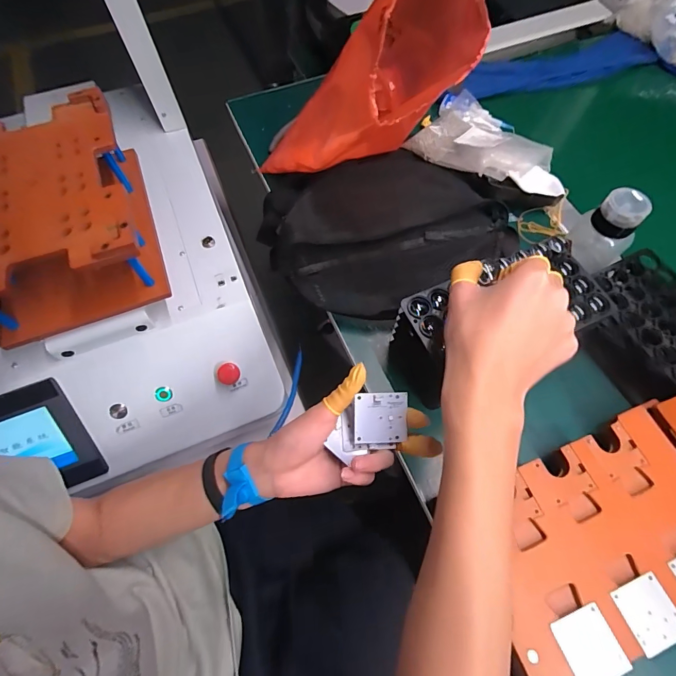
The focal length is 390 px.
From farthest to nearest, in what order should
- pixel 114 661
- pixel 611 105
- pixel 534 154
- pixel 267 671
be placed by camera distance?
pixel 611 105
pixel 534 154
pixel 267 671
pixel 114 661

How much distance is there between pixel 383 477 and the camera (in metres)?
0.65

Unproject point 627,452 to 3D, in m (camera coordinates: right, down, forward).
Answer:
(0.282, 0.111, 0.376)

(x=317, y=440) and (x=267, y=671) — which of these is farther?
(x=267, y=671)

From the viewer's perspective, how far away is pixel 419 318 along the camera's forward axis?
380 mm

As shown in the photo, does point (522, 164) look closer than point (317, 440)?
No

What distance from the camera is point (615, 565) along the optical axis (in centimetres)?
33.6

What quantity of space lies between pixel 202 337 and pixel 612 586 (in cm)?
49.9

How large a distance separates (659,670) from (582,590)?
97 mm

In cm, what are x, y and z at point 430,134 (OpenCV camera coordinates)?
(13.9, -30.5, 57.8)

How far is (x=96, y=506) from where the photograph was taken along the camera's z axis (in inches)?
15.53

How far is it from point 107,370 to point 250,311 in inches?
7.64

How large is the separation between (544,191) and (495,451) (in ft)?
1.40

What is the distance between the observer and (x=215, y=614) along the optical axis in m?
0.45

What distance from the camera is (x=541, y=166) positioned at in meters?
0.54

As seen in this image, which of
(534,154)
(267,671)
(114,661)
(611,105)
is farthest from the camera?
(611,105)

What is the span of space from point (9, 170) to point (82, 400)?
0.28 metres

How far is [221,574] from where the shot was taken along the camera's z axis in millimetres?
478

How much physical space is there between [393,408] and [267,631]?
32.8 centimetres

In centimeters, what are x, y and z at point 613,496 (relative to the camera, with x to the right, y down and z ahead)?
(25.7, 14.8, 35.9)

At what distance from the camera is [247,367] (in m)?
0.54

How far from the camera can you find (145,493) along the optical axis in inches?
15.62
